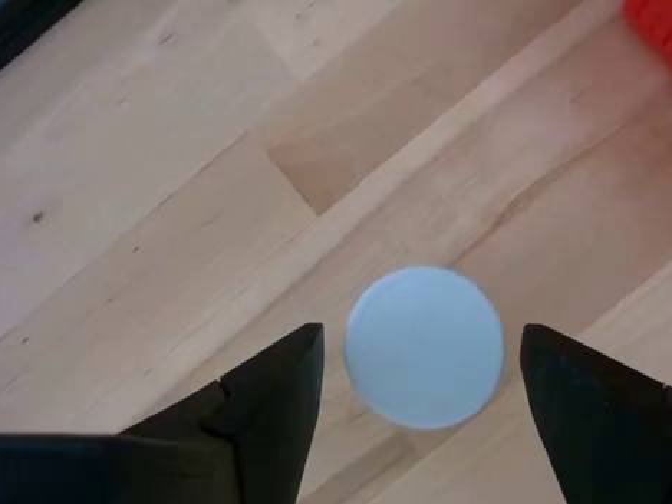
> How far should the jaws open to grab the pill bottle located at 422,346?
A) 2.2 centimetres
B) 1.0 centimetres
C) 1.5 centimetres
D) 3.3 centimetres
D)
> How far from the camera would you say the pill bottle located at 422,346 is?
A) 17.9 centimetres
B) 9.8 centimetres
B)
